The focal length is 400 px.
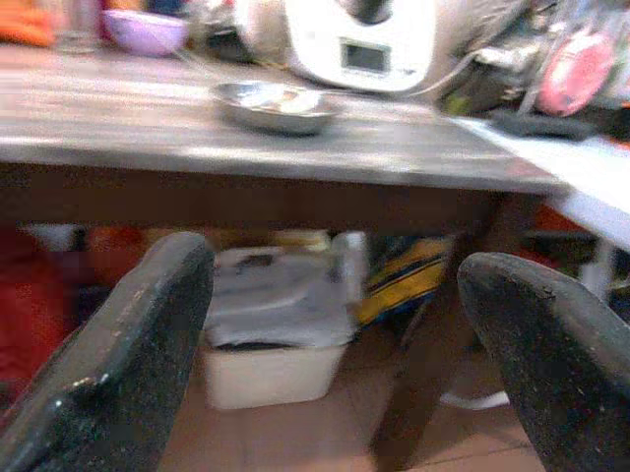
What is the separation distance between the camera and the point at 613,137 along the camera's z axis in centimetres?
83.9

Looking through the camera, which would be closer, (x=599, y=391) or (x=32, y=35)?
(x=599, y=391)

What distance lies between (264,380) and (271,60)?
2.420ft

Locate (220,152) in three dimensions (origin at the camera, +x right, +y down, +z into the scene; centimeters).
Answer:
(-8.9, -7.6, 36.6)

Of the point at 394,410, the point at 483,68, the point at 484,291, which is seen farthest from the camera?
the point at 483,68

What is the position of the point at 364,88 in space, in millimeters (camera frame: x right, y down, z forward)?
(90, -278, 750)

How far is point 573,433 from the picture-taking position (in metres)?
0.066

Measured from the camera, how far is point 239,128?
0.432m

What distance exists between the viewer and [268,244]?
1.014 metres

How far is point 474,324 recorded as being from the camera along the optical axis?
0.324 ft

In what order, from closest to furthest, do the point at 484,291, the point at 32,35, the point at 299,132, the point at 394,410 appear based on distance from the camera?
the point at 484,291 < the point at 299,132 < the point at 32,35 < the point at 394,410

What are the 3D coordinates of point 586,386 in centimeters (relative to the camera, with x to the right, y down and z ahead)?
(4.3, 2.4, 6.3)

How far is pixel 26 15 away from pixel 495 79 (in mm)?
893

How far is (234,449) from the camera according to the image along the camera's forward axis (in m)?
0.858

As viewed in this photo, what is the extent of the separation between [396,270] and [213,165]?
0.724 metres

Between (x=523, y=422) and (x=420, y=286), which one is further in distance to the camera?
(x=420, y=286)

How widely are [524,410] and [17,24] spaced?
0.831m

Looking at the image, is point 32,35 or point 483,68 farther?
point 483,68

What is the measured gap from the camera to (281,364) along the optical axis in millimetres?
908

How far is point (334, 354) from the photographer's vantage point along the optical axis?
0.929 m

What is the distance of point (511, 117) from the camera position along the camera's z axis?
69.8 cm

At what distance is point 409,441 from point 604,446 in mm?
846

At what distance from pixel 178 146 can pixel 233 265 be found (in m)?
0.618
